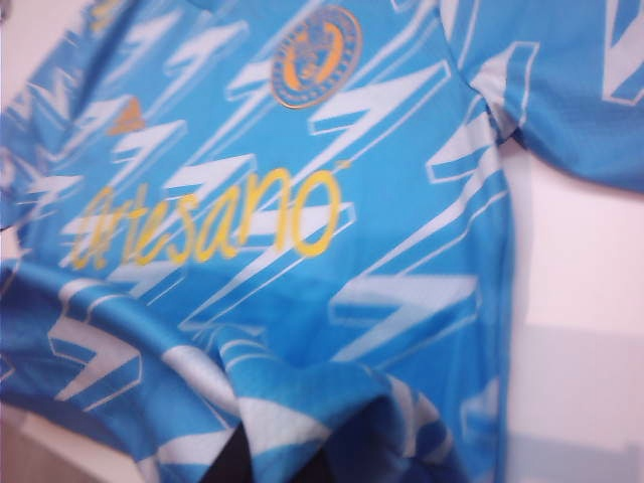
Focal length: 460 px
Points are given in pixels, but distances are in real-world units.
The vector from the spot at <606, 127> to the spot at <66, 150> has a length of 18.2 in.
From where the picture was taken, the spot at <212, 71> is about 14.3 in away.
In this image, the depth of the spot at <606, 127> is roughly 7.9 in.
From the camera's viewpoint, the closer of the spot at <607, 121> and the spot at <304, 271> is the spot at <607, 121>.
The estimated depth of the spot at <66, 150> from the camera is 18.1 in.
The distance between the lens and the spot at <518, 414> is 7.7 in.
